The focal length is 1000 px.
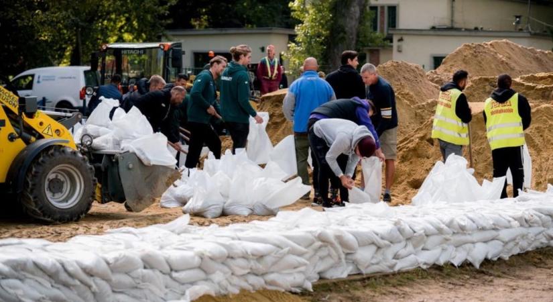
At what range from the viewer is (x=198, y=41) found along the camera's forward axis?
125ft

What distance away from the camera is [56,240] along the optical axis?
8570 mm

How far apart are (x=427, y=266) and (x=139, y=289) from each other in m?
2.99

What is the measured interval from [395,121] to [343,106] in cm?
156

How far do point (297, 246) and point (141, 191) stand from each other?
13.1 feet

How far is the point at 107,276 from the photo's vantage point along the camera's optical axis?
19.3 ft

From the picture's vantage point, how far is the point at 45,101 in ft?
95.5

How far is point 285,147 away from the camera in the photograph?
12508 millimetres

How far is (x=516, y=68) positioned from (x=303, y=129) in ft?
26.6

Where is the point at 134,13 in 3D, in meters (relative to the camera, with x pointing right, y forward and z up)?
(-4.92, 34.75, 4.77)

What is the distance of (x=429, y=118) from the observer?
1519cm

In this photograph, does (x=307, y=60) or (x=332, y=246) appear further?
(x=307, y=60)

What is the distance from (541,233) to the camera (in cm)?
941

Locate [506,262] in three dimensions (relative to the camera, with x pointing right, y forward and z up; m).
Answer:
(2.05, 8.95, -1.00)

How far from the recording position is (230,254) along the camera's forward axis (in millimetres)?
6602

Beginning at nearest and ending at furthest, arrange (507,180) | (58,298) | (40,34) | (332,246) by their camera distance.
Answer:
(58,298), (332,246), (507,180), (40,34)

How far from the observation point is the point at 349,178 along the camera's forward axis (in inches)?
401

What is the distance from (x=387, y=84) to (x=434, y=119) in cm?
150

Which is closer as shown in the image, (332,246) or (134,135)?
(332,246)

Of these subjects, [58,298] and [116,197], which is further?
[116,197]

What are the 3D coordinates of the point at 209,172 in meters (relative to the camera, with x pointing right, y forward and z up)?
(-0.73, 10.90, -0.23)

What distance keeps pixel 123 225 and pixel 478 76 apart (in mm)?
9757

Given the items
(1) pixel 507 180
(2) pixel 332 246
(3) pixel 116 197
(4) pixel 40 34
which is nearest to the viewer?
(2) pixel 332 246
